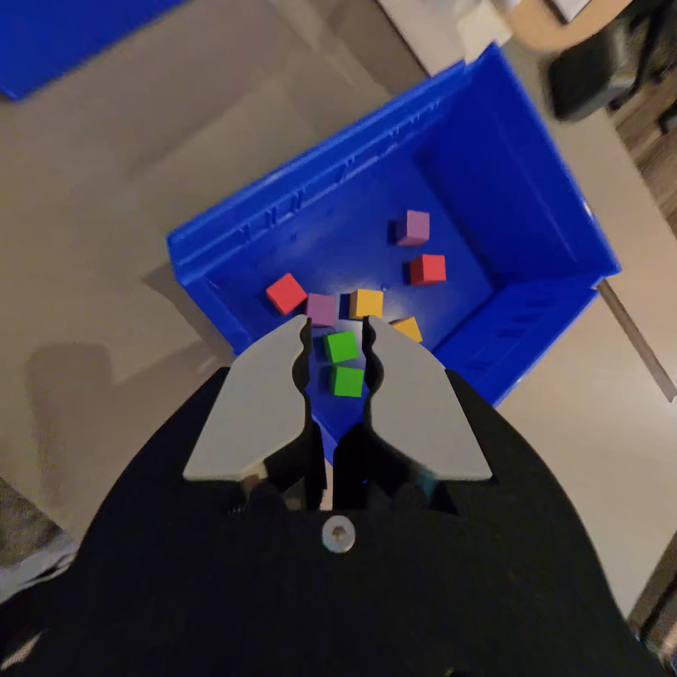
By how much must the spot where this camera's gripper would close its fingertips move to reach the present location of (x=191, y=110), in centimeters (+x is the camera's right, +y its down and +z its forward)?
(-13.0, -19.4, 10.7)

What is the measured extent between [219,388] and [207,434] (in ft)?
0.055

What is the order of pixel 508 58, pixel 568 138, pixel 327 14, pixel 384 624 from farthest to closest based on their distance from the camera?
pixel 568 138, pixel 508 58, pixel 327 14, pixel 384 624

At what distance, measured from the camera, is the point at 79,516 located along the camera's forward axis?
22.1cm

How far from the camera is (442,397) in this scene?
84mm

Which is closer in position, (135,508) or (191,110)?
(135,508)

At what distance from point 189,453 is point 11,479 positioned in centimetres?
26.4

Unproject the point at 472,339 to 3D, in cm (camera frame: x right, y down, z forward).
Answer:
(13.6, 0.1, 28.9)

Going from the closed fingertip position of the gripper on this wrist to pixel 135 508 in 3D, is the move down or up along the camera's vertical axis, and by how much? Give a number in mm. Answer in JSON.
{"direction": "down", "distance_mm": 42}

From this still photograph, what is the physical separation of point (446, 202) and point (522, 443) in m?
0.314

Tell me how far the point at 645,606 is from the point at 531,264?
57.07 inches

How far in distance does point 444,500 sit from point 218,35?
39.2cm

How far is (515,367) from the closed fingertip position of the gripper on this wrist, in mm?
162

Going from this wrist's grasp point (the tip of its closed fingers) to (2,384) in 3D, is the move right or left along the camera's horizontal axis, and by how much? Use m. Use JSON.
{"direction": "left", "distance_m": 0.250}

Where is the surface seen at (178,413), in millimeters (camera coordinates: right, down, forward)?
(-44, 20, 78)

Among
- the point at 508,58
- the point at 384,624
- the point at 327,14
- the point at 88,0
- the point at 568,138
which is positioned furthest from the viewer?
the point at 568,138

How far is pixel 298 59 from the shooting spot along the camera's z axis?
278mm

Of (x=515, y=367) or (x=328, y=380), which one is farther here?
(x=328, y=380)

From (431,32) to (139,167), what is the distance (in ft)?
1.122

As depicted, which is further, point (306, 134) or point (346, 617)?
point (306, 134)

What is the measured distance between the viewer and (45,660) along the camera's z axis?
0.040 metres

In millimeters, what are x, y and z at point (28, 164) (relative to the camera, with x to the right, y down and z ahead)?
(-240, -134, 220)

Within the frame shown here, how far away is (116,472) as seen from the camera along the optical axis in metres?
0.229

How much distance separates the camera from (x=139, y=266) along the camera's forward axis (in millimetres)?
238

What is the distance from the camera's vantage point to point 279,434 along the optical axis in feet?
0.236

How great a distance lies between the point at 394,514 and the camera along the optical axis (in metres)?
0.053

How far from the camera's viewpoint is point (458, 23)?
12.77 inches
